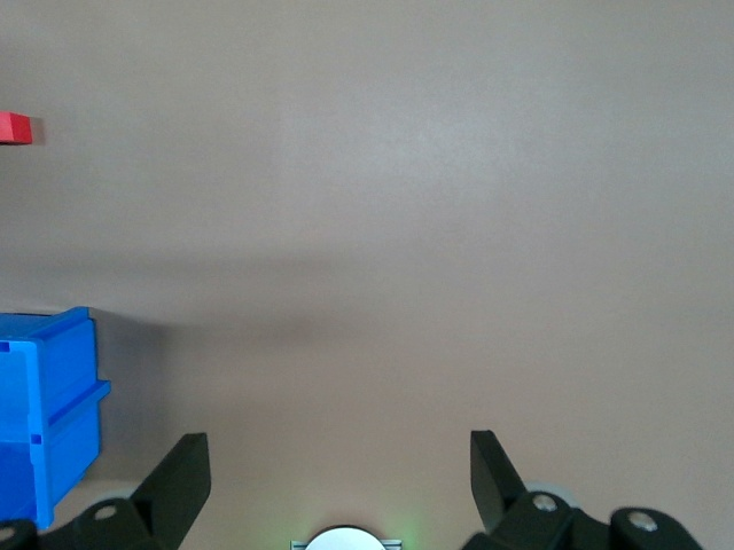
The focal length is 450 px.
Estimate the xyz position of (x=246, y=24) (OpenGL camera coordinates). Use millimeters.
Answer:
(-164, 335, -584)

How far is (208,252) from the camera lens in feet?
2.112

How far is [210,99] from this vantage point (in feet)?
1.976

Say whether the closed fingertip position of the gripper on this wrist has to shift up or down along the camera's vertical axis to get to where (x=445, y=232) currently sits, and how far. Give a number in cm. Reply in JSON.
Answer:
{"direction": "up", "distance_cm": 12.4}

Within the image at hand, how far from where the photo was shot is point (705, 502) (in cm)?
73.4

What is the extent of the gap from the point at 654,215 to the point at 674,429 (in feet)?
1.147

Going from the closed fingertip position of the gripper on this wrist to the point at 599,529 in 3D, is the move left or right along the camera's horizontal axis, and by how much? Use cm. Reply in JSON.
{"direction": "right", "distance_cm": 6.4}

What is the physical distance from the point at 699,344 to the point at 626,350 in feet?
0.370

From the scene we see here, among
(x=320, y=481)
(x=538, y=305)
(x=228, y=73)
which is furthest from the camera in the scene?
(x=320, y=481)

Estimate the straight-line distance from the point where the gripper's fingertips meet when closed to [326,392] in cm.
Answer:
54.1

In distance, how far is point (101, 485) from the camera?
2.347 ft

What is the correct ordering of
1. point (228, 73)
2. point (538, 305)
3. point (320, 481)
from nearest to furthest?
point (228, 73)
point (538, 305)
point (320, 481)

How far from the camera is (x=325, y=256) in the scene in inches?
25.46

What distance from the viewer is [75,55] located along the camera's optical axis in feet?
1.935

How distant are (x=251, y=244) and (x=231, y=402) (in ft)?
0.828

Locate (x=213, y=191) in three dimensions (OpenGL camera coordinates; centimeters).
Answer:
(-22.1, 12.0, -62.7)

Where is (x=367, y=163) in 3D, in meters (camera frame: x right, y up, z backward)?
(-0.003, 0.159, -0.621)

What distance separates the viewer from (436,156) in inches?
24.43

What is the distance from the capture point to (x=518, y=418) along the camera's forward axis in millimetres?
701

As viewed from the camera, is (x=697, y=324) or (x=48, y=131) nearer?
(x=48, y=131)

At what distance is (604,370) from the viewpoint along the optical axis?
0.687 meters

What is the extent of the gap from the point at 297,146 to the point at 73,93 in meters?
0.311

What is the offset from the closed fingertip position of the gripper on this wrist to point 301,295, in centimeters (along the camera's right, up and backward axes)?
(-9.1, 3.3, -49.4)

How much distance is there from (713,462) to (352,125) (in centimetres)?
78.7

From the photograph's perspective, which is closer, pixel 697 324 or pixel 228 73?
pixel 228 73

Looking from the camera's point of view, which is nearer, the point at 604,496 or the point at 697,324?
the point at 697,324

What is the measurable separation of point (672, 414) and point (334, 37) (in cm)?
76.6
